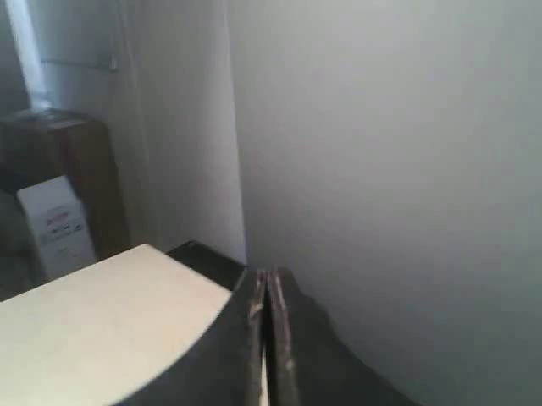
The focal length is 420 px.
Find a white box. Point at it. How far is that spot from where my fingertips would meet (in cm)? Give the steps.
Where the fingertips would meet: at (267, 296), depth ~ 12.0 cm
White box: at (55, 223), depth ~ 115.1 cm
Forward = object depth - fingertip depth = 115.1 - 12.0 = 103.1 cm
Right of the fingertips ~ -58.6 cm
Down from the fingertips ~ 7.1 cm
Straight-line distance = sqrt(forward**2 + right**2 + down**2) = sqrt(103.1**2 + (-58.6)**2 + 7.1**2) = 118.8 cm
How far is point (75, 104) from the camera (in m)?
1.25
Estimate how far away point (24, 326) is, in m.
0.73
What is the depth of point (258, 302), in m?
0.09
